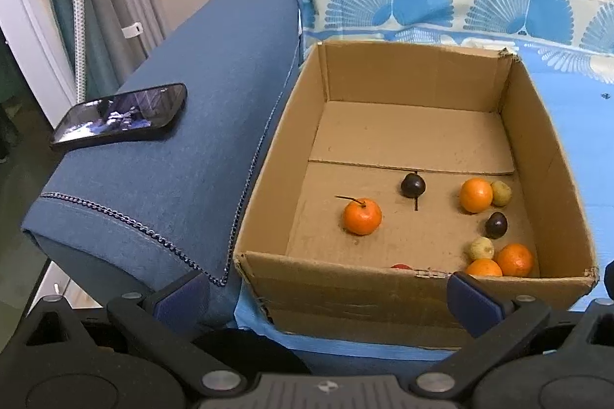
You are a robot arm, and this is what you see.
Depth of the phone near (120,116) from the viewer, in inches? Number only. 12.7
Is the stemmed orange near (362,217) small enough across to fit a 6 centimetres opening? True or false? true
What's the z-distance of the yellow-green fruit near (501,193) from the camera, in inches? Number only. 14.8
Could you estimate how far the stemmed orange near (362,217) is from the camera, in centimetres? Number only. 36.3
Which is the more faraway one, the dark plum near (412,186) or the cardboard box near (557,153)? dark plum
